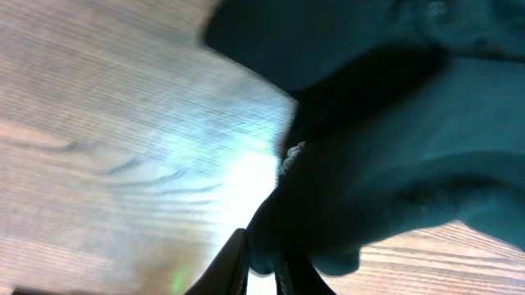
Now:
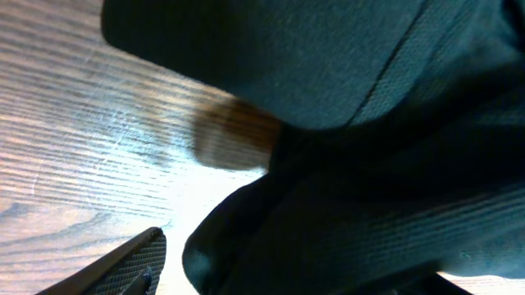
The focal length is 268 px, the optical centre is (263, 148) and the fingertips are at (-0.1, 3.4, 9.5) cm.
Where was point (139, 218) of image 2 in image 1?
[203, 178]
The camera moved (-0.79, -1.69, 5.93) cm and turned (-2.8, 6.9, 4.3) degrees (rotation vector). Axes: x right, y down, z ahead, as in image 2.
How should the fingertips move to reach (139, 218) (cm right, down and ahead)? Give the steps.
Same point in image 1: (203, 178)
Lens distortion: small
With the camera's turn undone = (203, 178) rotated by (2.8, -6.9, -4.3) degrees = (170, 171)
Shift in y = 171 - 218 = -47 px
Pixels from centre = 171 - 148 = 23 px
Depth = (focal length * move down - pixels from centre * move ahead) / shift = (268 * (-1.69) - 23 * 5.93) / (-47) = (-452.92 - 136.39) / (-47) = -589.31 / (-47) = 12.5 cm
Right of the camera = (x - centre x) * depth / focal length = (139 - 263) * 12.5 / 268 = -5.8 cm
Down from the camera = (y - centre y) * depth / focal length = (218 - 148) * 12.5 / 268 = 3.3 cm
Offset = (right, down, depth) - fingertips = (-5.8, 3.3, 12.5) - (-0.1, 3.4, 9.5) = (-5.7, -0.1, 3.0) cm
Would closing now pinch that exact spot? no
